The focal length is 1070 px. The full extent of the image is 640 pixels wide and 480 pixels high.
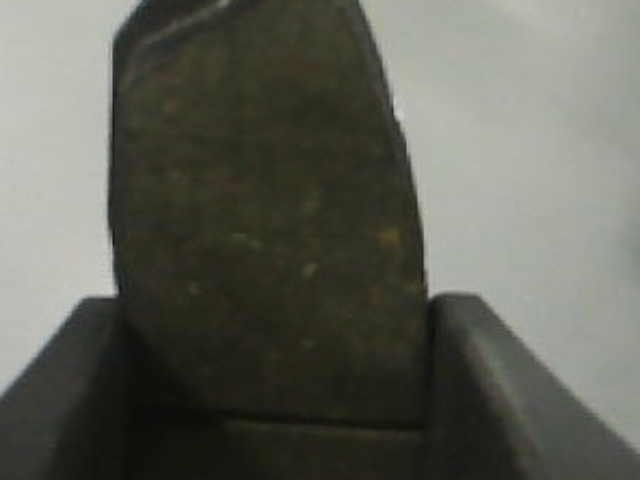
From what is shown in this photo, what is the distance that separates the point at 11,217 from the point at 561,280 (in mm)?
739

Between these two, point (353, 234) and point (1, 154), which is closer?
point (353, 234)

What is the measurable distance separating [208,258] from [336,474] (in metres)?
0.028

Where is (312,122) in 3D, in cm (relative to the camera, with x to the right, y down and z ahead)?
(-0.1, -1.2, 10.9)

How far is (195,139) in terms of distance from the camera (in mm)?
110

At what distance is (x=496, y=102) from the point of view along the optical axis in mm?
1691

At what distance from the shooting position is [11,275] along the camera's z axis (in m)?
1.312

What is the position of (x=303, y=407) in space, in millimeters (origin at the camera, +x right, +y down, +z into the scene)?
(-2, 18, 117)

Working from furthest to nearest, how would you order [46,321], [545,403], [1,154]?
[1,154]
[46,321]
[545,403]

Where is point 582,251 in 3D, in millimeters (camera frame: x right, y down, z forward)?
(367, 15, 1529)

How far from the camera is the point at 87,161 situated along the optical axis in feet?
4.742

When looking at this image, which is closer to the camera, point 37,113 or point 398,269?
point 398,269

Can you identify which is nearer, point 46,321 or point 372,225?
point 372,225

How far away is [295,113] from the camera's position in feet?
0.358

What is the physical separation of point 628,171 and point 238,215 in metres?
1.610

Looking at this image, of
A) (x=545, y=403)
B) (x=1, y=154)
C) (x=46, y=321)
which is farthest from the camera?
(x=1, y=154)

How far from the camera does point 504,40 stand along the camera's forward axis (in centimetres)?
179.4

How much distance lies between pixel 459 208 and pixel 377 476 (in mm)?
1431

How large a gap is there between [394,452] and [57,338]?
39 millimetres

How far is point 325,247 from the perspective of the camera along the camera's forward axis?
0.369 ft

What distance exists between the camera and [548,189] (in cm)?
159.4

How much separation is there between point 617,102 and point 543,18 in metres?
0.217

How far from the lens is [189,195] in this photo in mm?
111
